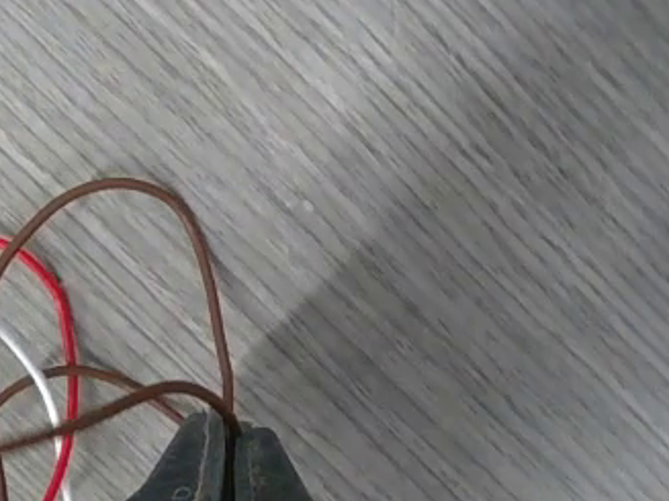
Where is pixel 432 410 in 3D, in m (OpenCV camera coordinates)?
(0.017, 0.028, 0.156)

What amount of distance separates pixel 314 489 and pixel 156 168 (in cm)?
6.6

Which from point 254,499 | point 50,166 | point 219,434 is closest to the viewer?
point 254,499

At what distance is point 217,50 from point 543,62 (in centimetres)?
5.0

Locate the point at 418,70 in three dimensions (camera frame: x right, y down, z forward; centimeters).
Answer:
(1.2, -2.7, 14.2)

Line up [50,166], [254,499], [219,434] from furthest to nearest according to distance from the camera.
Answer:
[50,166] → [219,434] → [254,499]

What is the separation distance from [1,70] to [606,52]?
0.098 metres

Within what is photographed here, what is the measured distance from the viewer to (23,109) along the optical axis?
153 millimetres

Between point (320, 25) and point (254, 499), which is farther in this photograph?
point (320, 25)

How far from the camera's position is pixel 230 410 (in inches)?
6.13

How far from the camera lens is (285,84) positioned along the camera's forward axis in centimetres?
14.5

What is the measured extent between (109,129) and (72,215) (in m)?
0.017

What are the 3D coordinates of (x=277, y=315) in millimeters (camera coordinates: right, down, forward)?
(-10, 12, 156)

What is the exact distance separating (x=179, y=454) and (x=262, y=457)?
0.039ft

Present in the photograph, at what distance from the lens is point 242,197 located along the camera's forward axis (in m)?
0.151

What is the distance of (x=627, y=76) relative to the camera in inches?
5.43

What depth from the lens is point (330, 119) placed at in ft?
0.478

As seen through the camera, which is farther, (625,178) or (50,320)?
(50,320)

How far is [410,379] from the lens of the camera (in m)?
0.155

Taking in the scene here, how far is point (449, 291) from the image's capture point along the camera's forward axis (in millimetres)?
150

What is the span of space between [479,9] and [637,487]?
0.084 metres

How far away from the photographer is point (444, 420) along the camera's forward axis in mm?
156
